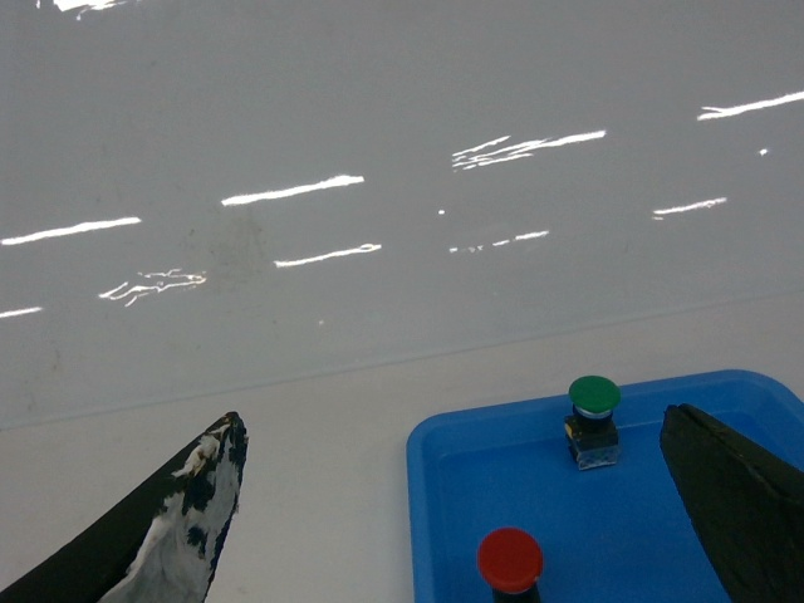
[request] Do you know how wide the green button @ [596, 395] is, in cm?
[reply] 3.7cm
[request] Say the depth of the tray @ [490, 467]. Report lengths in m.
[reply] 0.437m
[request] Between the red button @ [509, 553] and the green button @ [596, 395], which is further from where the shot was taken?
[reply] The green button
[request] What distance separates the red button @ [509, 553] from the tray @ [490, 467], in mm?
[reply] 141mm
